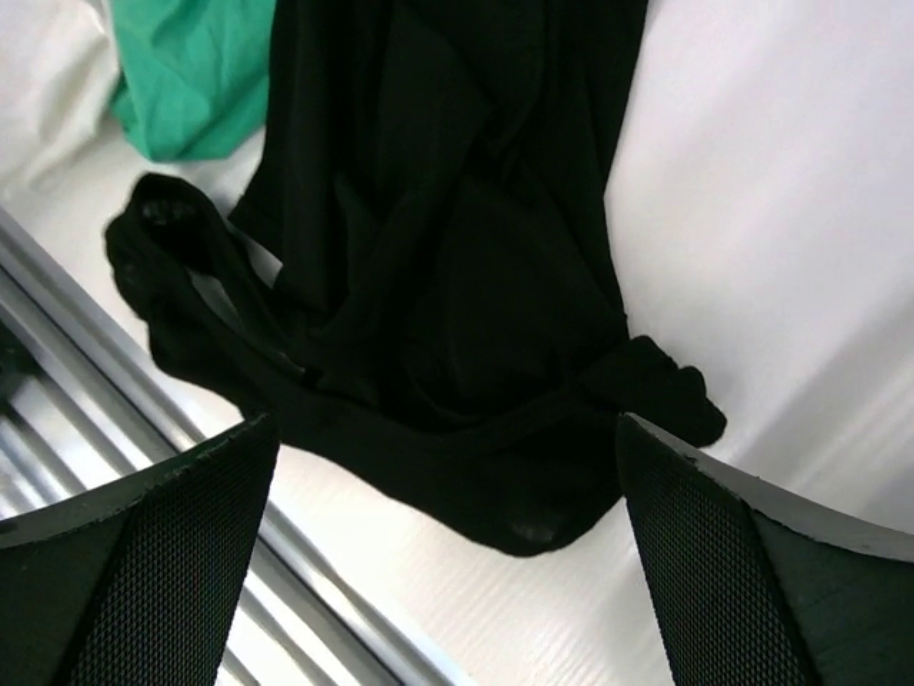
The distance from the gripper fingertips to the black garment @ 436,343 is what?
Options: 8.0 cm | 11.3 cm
11.3 cm
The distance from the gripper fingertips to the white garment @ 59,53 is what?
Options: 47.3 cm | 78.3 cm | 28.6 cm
28.6 cm
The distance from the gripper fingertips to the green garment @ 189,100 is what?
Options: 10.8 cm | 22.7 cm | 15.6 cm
22.7 cm
